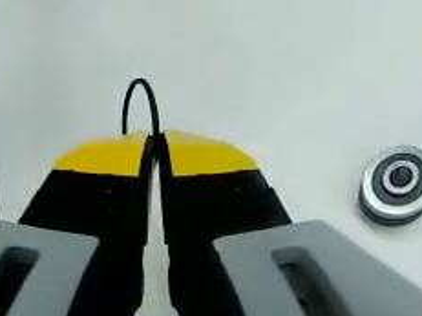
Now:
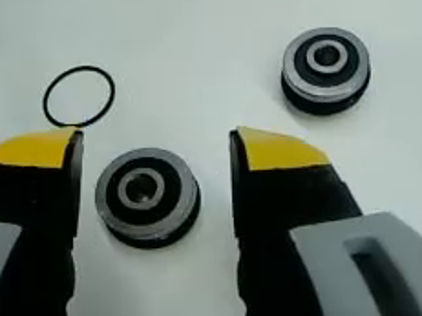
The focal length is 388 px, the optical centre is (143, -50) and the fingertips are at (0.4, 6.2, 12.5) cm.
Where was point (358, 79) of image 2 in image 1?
out of view
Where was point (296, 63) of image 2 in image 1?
[373, 185]
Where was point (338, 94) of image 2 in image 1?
[412, 209]
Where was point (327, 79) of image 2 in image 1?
[402, 198]
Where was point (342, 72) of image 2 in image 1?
[415, 189]
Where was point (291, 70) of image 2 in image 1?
[368, 191]
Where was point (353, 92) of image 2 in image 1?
out of view
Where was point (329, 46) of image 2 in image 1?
[403, 167]
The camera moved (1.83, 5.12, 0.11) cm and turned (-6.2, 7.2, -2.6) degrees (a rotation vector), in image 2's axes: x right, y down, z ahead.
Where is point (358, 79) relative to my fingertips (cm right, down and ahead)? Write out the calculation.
In image 1: out of view, so can't triangulate
Estimated depth ≈ 14.5 cm
Right of the camera ≈ 9.5 cm
Down from the camera ≈ 5.7 cm
From the fingertips = (right, down, depth) − fingertips = (9.5, 5.7, 14.5) − (0.4, 6.2, 12.5) = (9.1, -0.5, 2.0) cm
Between the fingers? no
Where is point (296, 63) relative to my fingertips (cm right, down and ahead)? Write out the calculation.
In image 1: (373, 185)
Lens distortion: too large to triangulate
Estimated depth ≈ 16.5 cm
Right of the camera ≈ 7.1 cm
Down from the camera ≈ 5.3 cm
From the fingertips = (right, down, depth) − fingertips = (7.1, 5.3, 16.5) − (0.4, 6.2, 12.5) = (6.7, -0.9, 4.0) cm
Between the fingers? no
